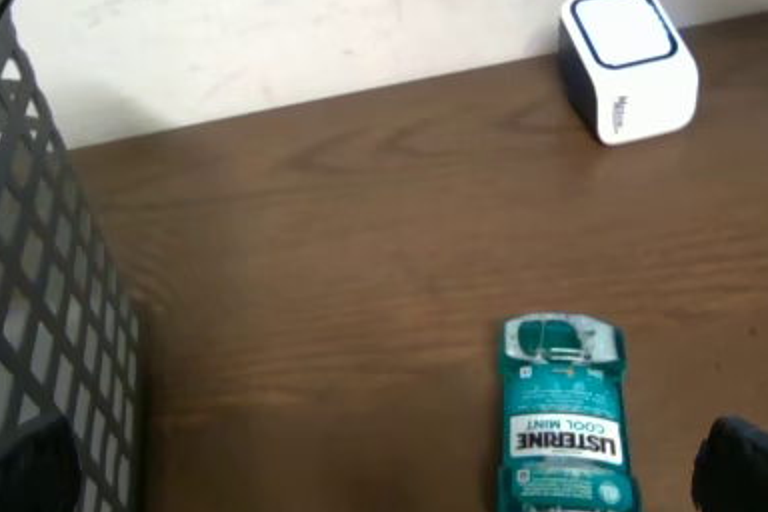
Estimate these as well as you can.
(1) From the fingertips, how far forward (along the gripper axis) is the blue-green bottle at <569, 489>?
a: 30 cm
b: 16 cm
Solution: b
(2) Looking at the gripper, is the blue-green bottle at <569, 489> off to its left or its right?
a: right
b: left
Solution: a
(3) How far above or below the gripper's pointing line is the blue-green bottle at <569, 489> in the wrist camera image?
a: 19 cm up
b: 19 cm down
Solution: b
